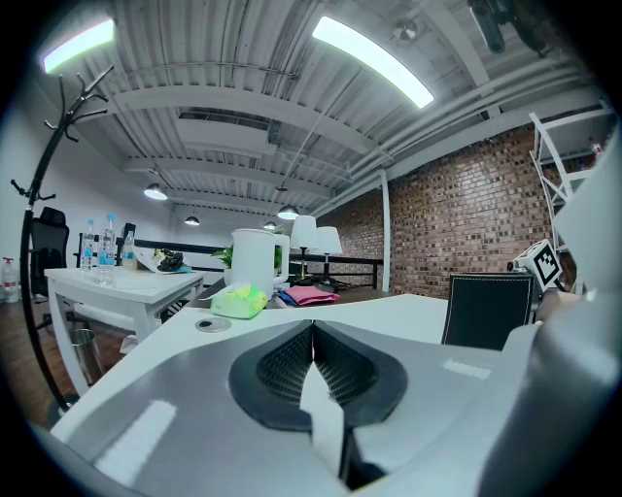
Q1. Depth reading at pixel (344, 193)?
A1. about 3.27 meters

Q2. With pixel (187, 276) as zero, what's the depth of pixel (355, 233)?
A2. about 2.43 meters

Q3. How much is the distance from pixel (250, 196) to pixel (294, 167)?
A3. about 2.07 meters

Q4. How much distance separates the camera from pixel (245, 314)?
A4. about 0.27 meters

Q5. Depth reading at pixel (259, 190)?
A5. about 4.10 meters

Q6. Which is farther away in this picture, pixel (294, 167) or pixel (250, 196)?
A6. pixel (250, 196)

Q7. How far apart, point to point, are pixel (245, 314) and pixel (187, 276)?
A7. about 0.64 meters

